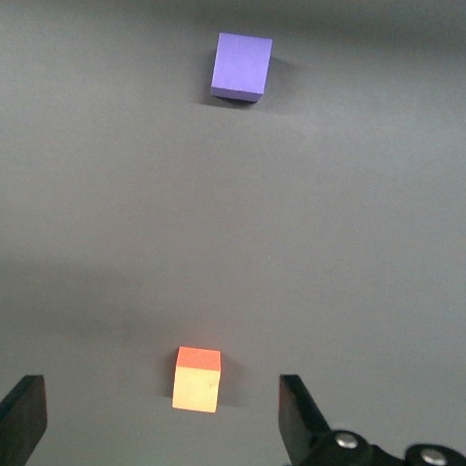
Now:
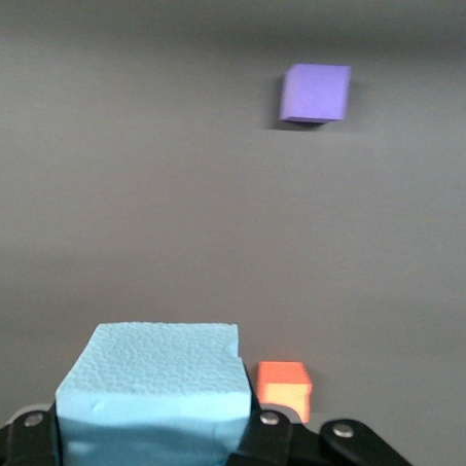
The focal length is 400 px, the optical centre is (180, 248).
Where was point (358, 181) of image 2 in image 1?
[288, 165]
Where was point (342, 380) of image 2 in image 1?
[263, 374]
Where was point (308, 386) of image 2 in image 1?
[219, 373]
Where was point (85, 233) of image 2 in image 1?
[9, 195]
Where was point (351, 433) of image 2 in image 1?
on the gripper
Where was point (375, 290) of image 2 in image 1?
[301, 281]
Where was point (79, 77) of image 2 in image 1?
[13, 36]
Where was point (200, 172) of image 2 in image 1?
[127, 142]
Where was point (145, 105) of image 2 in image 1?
[76, 69]
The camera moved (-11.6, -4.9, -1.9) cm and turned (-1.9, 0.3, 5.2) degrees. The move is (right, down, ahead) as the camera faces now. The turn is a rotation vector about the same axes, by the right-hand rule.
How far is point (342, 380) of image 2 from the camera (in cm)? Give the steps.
In image 1: (263, 374)
Lens distortion: small
With the camera's turn undone = (263, 374) rotated by (1.9, -0.3, -5.2) degrees = (270, 352)
Disparity in x = 270 - 342 = -72 px
Pixels from centre = 270 - 180 = 90 px
Depth = (focal length * move right - pixels from centre * move ahead) / disparity = (400 * (-11.6) - 90 * (-1.9)) / (-72) = (-4640 - (-171)) / (-72) = -4469 / (-72) = 62.1 cm
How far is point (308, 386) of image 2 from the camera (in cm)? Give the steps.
In image 1: (219, 373)
Lens distortion: small
With the camera's turn undone = (219, 373) rotated by (1.9, -0.3, -5.2) degrees = (227, 355)
Disparity in x = 227 - 308 = -81 px
Pixels from centre = 227 - 180 = 47 px
Depth = (focal length * move right - pixels from centre * move ahead) / disparity = (400 * (-11.6) - 47 * (-1.9)) / (-81) = (-4640 - (-89.3)) / (-81) = -4550.7 / (-81) = 56.2 cm
